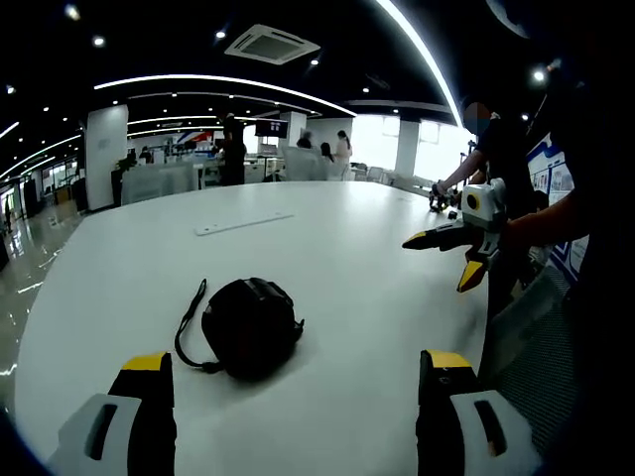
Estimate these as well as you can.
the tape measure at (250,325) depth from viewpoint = 15 cm.
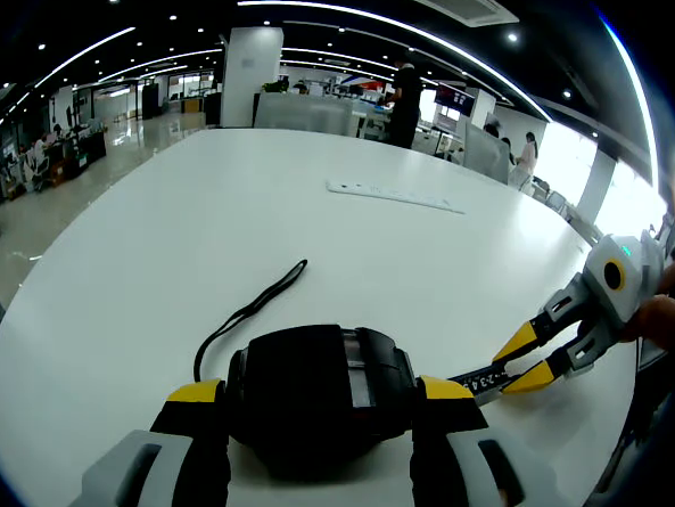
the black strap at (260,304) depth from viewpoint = 19 cm.
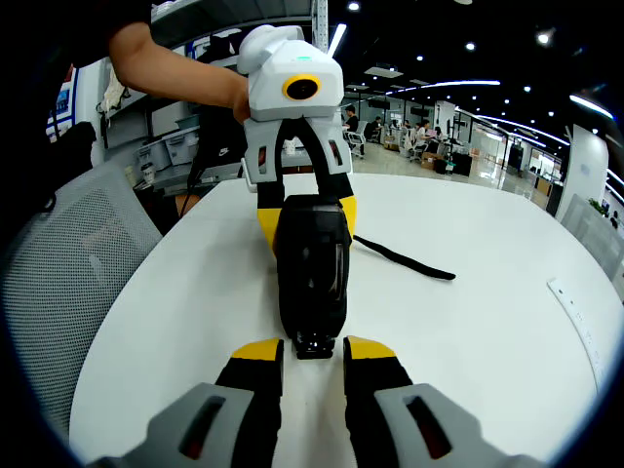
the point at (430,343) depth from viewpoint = 13 cm.
